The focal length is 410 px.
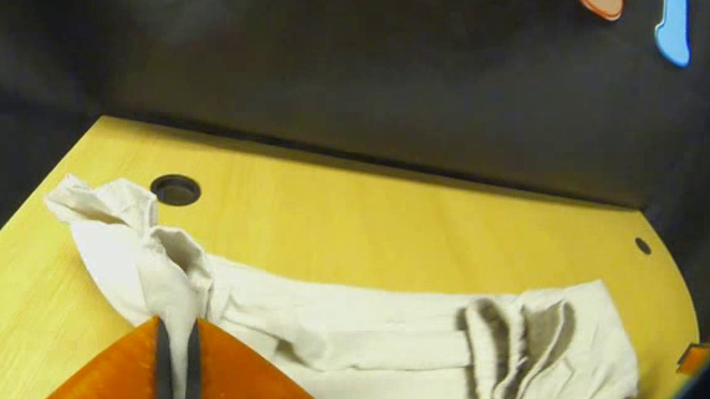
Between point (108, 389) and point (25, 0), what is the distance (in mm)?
433

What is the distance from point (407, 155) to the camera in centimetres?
54.0

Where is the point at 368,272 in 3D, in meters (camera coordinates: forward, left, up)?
(0.380, -0.017, -0.078)

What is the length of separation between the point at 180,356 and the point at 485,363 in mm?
280

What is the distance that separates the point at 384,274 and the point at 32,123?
0.474 m

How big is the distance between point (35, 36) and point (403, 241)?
487 mm

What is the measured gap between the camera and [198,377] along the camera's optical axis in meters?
0.099

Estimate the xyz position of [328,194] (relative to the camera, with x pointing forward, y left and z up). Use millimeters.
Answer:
(473, 31, 7)

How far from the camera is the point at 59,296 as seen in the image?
227 mm

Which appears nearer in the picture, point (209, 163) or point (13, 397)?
point (13, 397)

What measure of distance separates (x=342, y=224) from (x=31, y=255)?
307mm

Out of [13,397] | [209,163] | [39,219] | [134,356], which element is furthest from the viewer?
[209,163]

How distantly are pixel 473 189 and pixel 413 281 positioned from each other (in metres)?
0.255

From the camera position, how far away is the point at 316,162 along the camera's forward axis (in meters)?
0.522

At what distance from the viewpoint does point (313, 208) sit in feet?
1.447

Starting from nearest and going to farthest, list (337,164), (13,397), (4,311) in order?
(13,397)
(4,311)
(337,164)

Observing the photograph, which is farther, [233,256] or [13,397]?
[233,256]

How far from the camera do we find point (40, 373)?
0.174 m

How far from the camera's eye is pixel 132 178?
0.385 meters

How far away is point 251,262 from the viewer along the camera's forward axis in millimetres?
342

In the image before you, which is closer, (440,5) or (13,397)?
(13,397)

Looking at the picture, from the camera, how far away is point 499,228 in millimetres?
527

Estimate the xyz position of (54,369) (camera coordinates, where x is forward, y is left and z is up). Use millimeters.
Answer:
(182, 173, -137)
